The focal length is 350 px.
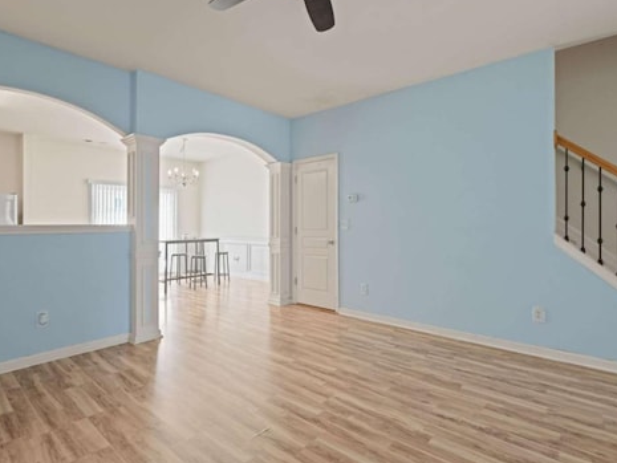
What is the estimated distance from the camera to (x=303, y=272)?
5375 millimetres

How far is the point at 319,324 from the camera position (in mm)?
4366

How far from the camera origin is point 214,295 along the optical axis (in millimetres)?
6228

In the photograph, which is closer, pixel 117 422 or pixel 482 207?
pixel 117 422

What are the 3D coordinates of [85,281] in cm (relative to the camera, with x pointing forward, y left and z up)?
(344, 216, -48)

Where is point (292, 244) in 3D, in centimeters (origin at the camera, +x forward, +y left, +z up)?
(550, 25, -20)

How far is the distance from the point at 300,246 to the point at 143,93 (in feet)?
9.45

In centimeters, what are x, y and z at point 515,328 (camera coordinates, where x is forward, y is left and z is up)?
(346, -199, -93)

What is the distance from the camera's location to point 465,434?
2082 mm

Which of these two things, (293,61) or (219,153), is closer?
(293,61)

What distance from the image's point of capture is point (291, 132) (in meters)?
5.49

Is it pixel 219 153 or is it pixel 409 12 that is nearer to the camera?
pixel 409 12

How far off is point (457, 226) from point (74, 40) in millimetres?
4050

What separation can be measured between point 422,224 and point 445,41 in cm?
186

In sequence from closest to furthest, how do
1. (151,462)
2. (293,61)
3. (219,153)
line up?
(151,462), (293,61), (219,153)

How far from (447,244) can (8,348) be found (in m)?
4.22

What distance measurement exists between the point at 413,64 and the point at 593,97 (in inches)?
82.4

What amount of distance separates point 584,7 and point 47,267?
16.0 ft

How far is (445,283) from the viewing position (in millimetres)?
3896

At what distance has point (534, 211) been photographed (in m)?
3.34

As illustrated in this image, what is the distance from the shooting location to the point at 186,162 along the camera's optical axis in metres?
9.05

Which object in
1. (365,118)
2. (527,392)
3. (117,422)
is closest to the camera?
(117,422)

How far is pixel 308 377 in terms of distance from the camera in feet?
9.33
